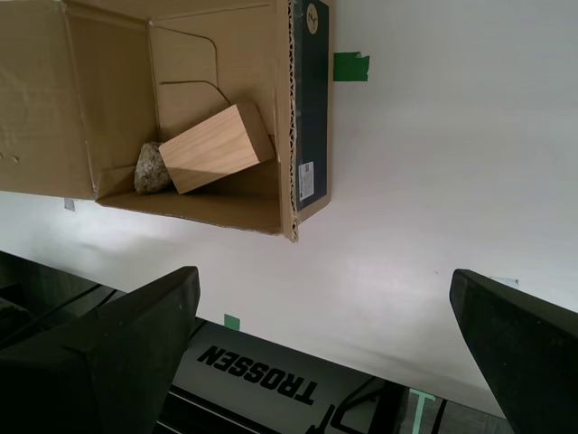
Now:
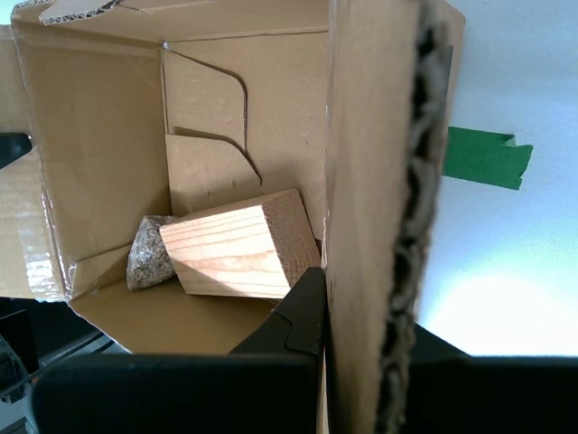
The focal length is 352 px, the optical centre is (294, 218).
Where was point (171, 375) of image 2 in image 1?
on the gripper
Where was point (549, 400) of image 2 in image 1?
on the gripper
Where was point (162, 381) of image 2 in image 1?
on the gripper
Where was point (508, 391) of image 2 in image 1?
on the gripper
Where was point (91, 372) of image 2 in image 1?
on the gripper
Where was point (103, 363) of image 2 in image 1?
on the gripper
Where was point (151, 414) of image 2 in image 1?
on the gripper
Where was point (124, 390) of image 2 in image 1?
on the gripper
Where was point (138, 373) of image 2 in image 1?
on the gripper
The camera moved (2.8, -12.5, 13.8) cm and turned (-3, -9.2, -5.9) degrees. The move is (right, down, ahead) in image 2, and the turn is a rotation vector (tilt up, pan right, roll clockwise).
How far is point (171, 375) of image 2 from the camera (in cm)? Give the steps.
In image 1: it moves with the camera, so can't triangulate
Estimated depth ≈ 3.5 cm
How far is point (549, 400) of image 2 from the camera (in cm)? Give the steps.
In image 1: it moves with the camera, so can't triangulate
Estimated depth ≈ 3.5 cm
